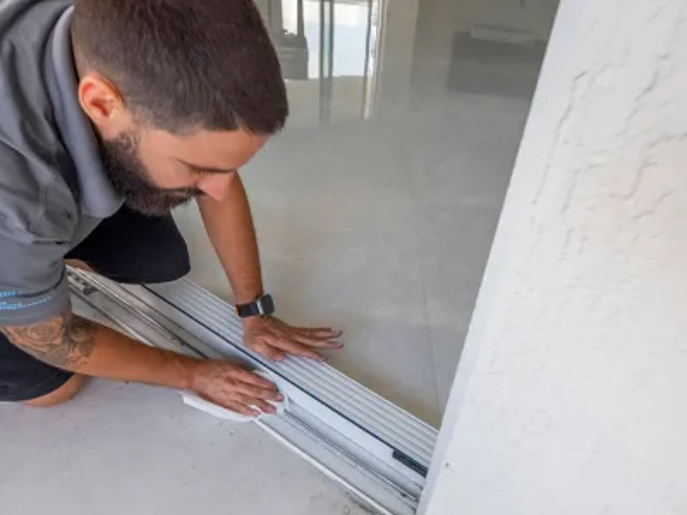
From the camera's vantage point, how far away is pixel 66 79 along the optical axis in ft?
2.58

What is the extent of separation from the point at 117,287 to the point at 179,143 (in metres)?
0.85

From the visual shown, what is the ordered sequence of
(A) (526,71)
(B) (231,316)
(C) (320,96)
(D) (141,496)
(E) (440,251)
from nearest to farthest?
1. (D) (141,496)
2. (B) (231,316)
3. (E) (440,251)
4. (C) (320,96)
5. (A) (526,71)

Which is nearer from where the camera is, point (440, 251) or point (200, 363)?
point (200, 363)

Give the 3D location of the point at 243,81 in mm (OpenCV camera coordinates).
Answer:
(-118, -209, 748)

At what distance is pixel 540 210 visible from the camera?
0.50 meters

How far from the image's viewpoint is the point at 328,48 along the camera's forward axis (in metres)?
3.09

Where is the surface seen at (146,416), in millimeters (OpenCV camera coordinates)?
(-381, 311, 1249)

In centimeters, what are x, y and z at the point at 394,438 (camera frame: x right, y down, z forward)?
(9, 33, 113)

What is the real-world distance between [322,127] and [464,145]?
52 cm

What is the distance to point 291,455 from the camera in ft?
3.89

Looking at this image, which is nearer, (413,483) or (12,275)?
(12,275)

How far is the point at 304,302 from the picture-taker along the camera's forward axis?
60.2 inches

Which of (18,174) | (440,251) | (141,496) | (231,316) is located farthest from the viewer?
(440,251)

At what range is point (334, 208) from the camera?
1.83m

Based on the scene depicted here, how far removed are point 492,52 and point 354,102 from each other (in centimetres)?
121

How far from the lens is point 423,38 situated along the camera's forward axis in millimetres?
3386

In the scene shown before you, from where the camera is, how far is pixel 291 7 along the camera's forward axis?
11.7 ft

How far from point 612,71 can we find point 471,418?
1.44 ft

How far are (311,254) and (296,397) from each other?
20.0 inches

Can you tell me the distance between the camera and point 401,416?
1168 millimetres

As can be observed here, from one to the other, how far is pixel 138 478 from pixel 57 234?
495 mm

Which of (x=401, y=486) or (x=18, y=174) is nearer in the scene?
(x=18, y=174)
